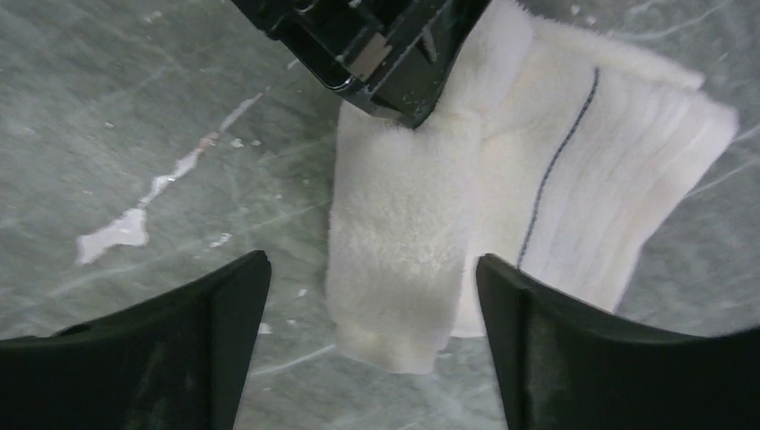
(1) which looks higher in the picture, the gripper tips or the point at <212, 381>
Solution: In the picture, the gripper tips appear higher than the point at <212, 381>.
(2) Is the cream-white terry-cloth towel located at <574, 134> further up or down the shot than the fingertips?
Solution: In the shot, the cream-white terry-cloth towel located at <574, 134> appears further up.
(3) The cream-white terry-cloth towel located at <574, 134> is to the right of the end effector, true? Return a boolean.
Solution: True
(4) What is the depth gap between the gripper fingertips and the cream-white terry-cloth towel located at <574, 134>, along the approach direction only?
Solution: The approach depth from the fingertips to the cream-white terry-cloth towel located at <574, 134> is about 0.067 m.
